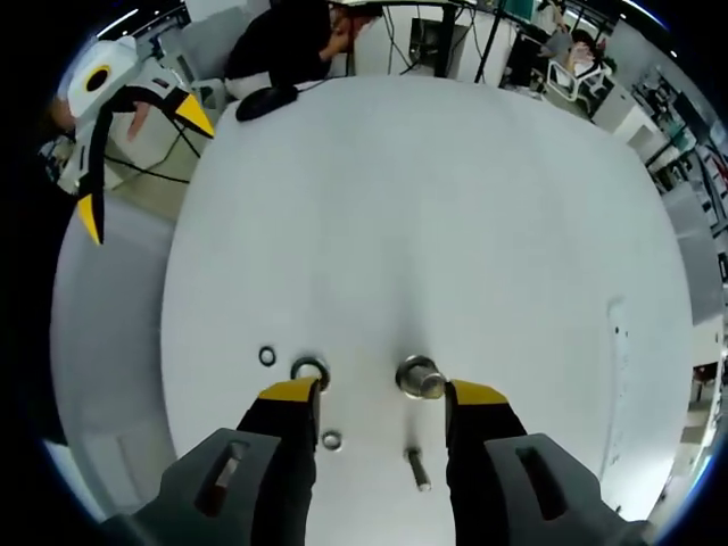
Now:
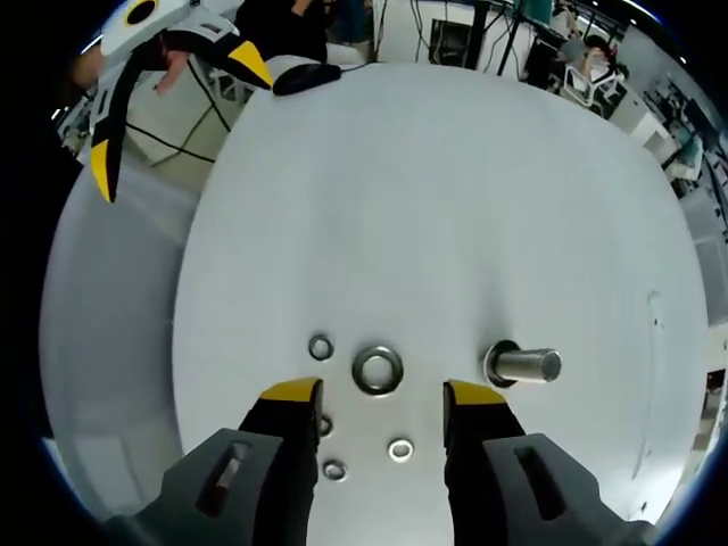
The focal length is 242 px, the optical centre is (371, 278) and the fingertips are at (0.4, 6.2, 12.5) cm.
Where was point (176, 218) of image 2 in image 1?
[157, 245]
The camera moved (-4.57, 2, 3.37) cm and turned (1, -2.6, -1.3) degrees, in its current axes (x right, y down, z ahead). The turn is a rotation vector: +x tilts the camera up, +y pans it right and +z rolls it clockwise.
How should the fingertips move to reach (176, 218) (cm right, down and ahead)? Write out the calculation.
In image 1: (157, 245)
Lens distortion: too large to triangulate
Estimated depth ~ 20.0 cm
Right of the camera ~ -21.8 cm
Down from the camera ~ -6.7 cm
Offset = (right, down, depth) - fingertips = (-21.8, -6.7, 20.0) - (0.4, 6.2, 12.5) = (-22.2, -12.9, 7.5) cm
Is that point where the fingertips would close? no
